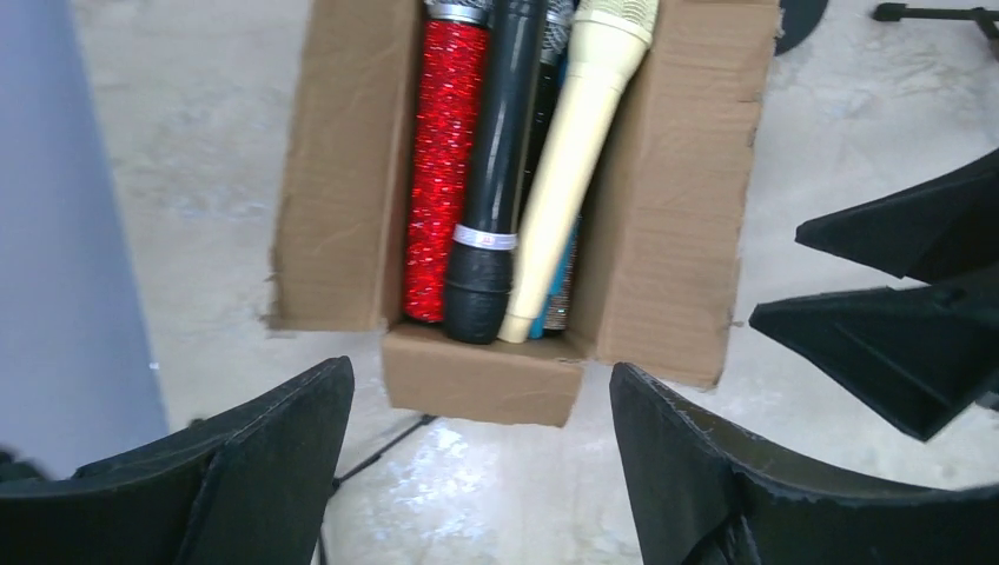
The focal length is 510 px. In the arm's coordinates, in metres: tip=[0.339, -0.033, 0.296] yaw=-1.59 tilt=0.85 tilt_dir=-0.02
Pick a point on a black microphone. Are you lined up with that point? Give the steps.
Black microphone: at (495, 153)
Where the gripper would land if lowered vertically: (492, 327)
Gap right in the picture ≈ 0.001 m
Gap up in the picture ≈ 0.100 m
Picture right, in the arm's axes = (cos(yaw), sin(yaw)) = (cos(-1.59), sin(-1.59)) = (-0.019, -1.000)
Picture up, in the arm's axes = (-sin(yaw), cos(yaw)) = (1.000, -0.019)
Move = gap right · picture right + gap up · picture up = 0.001 · (-0.019, -1.000) + 0.100 · (1.000, -0.019) = (0.100, -0.003) m
Goal = tip + move = (0.339, -0.033) + (0.100, -0.003) = (0.439, -0.036) m
Distance to move = √(0.100² + (-0.003)²) = 0.100 m
Lined up (within 0.02 m)? 0.100 ≥ 0.02, so no
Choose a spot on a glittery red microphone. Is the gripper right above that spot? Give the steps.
Glittery red microphone: at (442, 164)
Where the gripper would land if lowered vertically: (492, 327)
Gap right in the picture ≈ -0.031 m
Gap up in the picture ≈ 0.098 m
Picture right, in the arm's axes = (cos(yaw), sin(yaw)) = (cos(-1.59), sin(-1.59)) = (-0.019, -1.000)
Picture up, in the arm's axes = (-sin(yaw), cos(yaw)) = (1.000, -0.019)
Move = gap right · picture right + gap up · picture up = -0.031 · (-0.019, -1.000) + 0.098 · (1.000, -0.019) = (0.099, 0.029) m
Goal = tip + move = (0.339, -0.033) + (0.099, 0.029) = (0.438, -0.004) m
Distance to move = √(0.099² + 0.029²) = 0.103 m
Lined up (within 0.02 m)? 0.103 ≥ 0.02, so no
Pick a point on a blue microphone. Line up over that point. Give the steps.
Blue microphone: at (540, 324)
Where the gripper would land if lowered vertically: (492, 327)
Gap right in the picture ≈ 0.033 m
Gap up in the picture ≈ 0.000 m
Picture right, in the arm's axes = (cos(yaw), sin(yaw)) = (cos(-1.59), sin(-1.59)) = (-0.019, -1.000)
Picture up, in the arm's axes = (-sin(yaw), cos(yaw)) = (1.000, -0.019)
Move = gap right · picture right + gap up · picture up = 0.033 · (-0.019, -1.000) + 0.000 · (1.000, -0.019) = (-0.001, -0.033) m
Goal = tip + move = (0.339, -0.033) + (-0.001, -0.033) = (0.338, -0.066) m
Distance to move = √((-0.001)² + (-0.033)²) = 0.033 m
Lined up before moving (within 0.02 m)? 0.033 ≥ 0.02, so no
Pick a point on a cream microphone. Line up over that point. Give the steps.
Cream microphone: at (577, 164)
Where the gripper would land if lowered vertically: (492, 327)
Gap right in the picture ≈ 0.051 m
Gap up in the picture ≈ 0.100 m
Picture right, in the arm's axes = (cos(yaw), sin(yaw)) = (cos(-1.59), sin(-1.59)) = (-0.019, -1.000)
Picture up, in the arm's axes = (-sin(yaw), cos(yaw)) = (1.000, -0.019)
Move = gap right · picture right + gap up · picture up = 0.051 · (-0.019, -1.000) + 0.100 · (1.000, -0.019) = (0.099, -0.053) m
Goal = tip + move = (0.339, -0.033) + (0.099, -0.053) = (0.438, -0.086) m
Distance to move = √(0.099² + (-0.053)²) = 0.112 m
Lined up before moving (within 0.02 m)? 0.112 ≥ 0.02, so no
